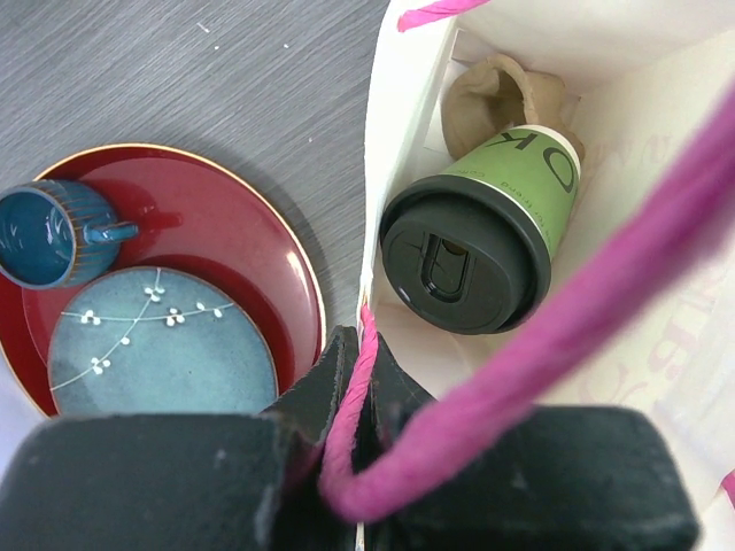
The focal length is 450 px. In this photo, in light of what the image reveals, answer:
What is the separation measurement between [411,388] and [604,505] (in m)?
0.062

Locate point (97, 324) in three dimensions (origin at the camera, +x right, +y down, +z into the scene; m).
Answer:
(-0.241, 0.041, 0.397)

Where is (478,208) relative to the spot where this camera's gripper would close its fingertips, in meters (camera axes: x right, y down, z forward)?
(0.051, -0.049, 0.047)

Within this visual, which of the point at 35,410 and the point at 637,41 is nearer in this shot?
the point at 637,41

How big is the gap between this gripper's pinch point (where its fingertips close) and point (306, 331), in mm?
250

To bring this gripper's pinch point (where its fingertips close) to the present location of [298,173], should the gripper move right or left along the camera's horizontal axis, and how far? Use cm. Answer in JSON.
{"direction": "left", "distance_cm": 5.5}

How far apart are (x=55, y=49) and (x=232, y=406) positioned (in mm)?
334

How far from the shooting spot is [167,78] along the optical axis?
0.362 meters

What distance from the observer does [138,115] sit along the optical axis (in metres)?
0.371

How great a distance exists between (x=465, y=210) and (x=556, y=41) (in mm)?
130

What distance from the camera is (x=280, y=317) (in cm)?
39.5

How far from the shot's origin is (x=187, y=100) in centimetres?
36.5

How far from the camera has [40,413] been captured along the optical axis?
1.383 feet

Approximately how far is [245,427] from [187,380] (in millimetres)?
413

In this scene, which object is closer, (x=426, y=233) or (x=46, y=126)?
(x=426, y=233)

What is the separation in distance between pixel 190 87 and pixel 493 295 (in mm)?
307

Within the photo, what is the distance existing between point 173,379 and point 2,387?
179mm

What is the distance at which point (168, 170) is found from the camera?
37.1 cm

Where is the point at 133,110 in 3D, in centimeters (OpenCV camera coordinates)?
(-19.5, -13.9, 37.1)

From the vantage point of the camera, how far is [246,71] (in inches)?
14.03

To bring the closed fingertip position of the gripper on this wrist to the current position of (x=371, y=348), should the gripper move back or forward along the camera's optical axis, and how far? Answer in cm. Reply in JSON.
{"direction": "back", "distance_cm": 3.0}

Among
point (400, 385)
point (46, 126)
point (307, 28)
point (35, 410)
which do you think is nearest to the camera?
point (400, 385)

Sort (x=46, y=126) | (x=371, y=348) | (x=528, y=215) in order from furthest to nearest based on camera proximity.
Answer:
1. (x=46, y=126)
2. (x=528, y=215)
3. (x=371, y=348)

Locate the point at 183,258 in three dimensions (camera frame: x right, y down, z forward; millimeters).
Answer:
(-162, -17, 393)

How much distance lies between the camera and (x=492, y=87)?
0.944 ft

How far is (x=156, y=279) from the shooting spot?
0.377 metres
